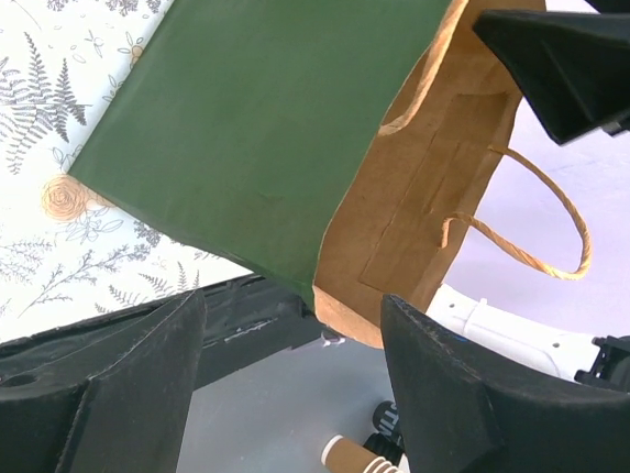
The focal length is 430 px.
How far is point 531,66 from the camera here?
229mm

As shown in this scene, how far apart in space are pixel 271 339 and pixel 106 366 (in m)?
0.518

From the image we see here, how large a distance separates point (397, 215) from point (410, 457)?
0.629ft

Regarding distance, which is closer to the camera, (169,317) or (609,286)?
(169,317)

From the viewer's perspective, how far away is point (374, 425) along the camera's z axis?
90.3 cm

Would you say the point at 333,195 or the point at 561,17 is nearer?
the point at 333,195

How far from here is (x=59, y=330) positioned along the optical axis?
36.5 centimetres

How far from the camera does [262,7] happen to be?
0.239 metres

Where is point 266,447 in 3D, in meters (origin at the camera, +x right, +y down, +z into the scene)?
(-0.075, 0.326, 0.652)

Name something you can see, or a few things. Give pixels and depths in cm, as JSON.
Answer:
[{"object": "bag", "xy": [271, 113], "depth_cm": 20.5}]

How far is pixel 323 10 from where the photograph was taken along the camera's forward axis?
0.676ft

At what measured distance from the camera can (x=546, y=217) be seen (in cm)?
73.6

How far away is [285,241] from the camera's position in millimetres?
178

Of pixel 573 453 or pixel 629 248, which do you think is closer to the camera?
pixel 573 453

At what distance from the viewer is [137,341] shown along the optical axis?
0.094 m

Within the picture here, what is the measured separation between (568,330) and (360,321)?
2.214ft

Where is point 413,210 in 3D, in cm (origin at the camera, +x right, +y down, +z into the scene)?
(6.3, -1.6, 27.9)

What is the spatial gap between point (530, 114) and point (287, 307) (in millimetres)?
511
